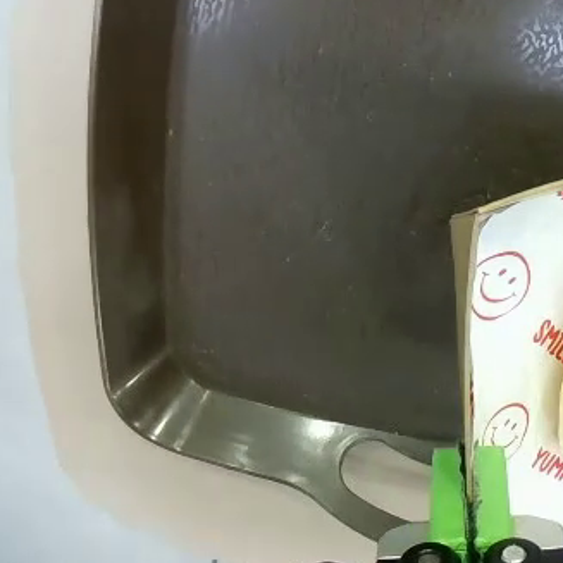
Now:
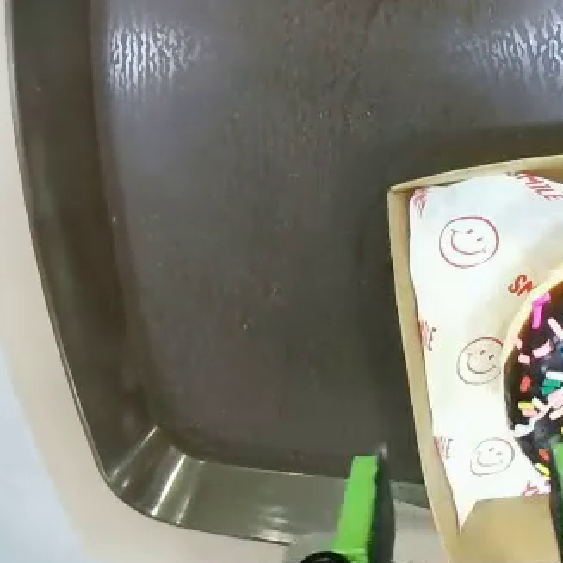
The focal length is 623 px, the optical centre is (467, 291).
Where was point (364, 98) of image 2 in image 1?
[448, 57]
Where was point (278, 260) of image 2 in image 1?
[332, 198]
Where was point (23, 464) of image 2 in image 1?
[16, 371]
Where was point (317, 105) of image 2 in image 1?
[402, 56]
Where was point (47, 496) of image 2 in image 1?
[35, 409]
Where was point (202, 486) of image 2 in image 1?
[205, 415]
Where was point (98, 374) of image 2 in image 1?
[125, 285]
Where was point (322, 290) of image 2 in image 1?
[371, 233]
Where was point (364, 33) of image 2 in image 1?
out of view
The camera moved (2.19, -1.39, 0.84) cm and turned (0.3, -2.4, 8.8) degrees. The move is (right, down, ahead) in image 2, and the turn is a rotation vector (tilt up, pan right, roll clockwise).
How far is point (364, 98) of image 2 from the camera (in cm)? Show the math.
Match in image 1: (448, 57)
Lens distortion: too large to triangulate
Depth ~ 18.2 cm
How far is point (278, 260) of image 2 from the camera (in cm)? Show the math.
Match in image 1: (332, 198)
Lens distortion: too large to triangulate
Depth ~ 20.6 cm
